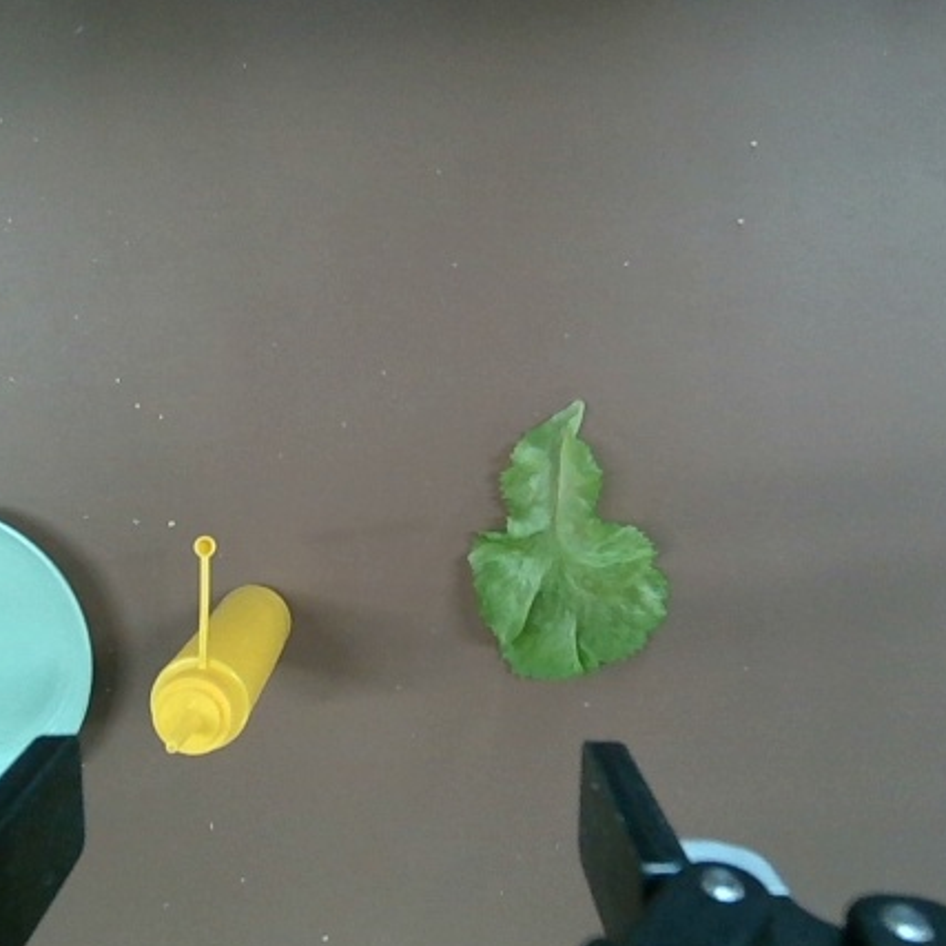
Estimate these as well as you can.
<question>If the leaf should be pushed toward the yellow squeeze bottle at x=204, y=694, do the fingers go on its left or right side in the camera image?
A. right B. left</question>
<answer>A</answer>
<question>Measuring sideways from the yellow squeeze bottle at x=204, y=694, which edge of the frame, right or left, could a ruler reach only in the longest distance?
A. left B. right</question>
<answer>B</answer>
<question>To separate the leaf from the gripper, is it good advice to move the leaf toward the camera image's left?
A. yes B. no</question>
<answer>B</answer>
